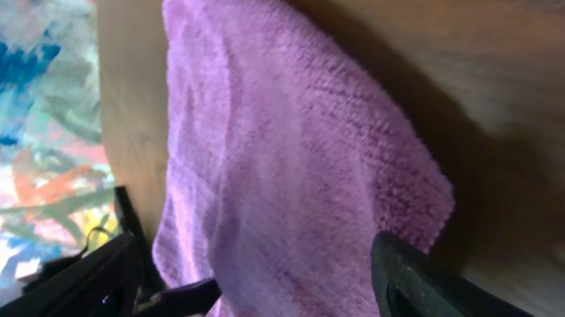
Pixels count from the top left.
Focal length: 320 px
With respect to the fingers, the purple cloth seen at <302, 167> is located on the right.
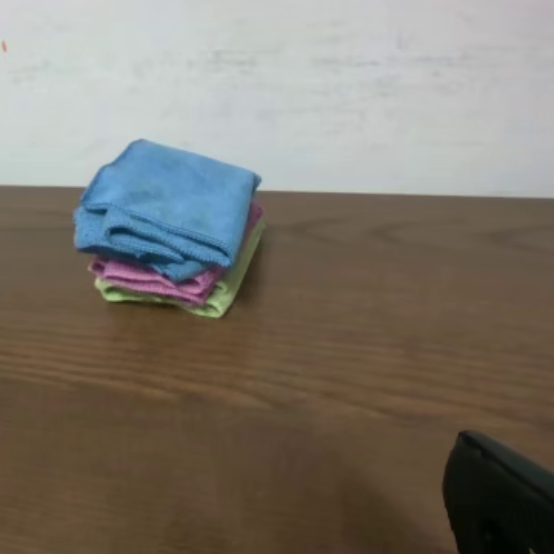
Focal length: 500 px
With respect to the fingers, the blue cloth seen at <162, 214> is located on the left.
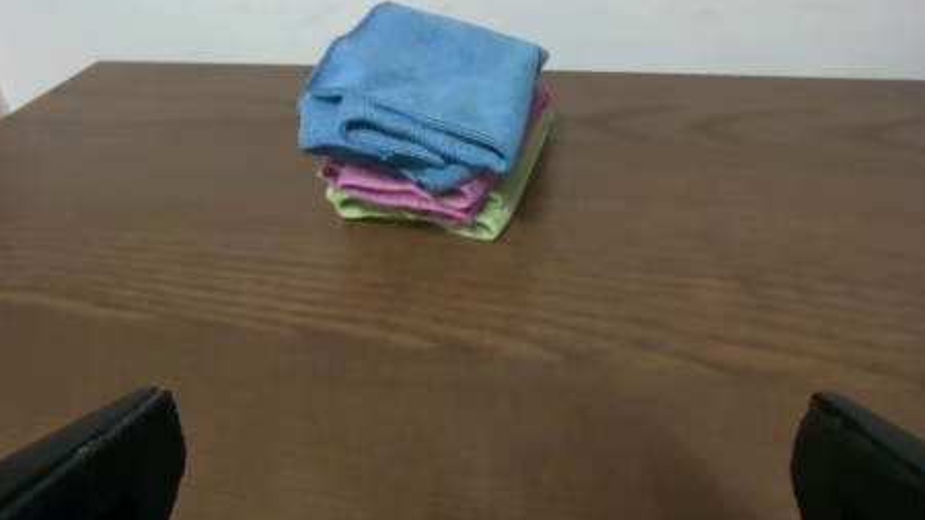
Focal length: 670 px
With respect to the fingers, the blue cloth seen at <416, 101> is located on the left.
